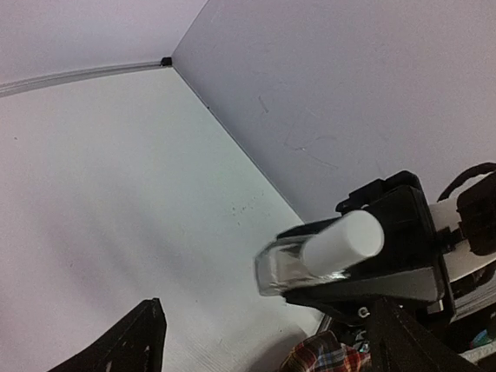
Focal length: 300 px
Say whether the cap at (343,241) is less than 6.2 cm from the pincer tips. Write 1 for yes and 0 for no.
1
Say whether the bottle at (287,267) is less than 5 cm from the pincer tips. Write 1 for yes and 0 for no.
1
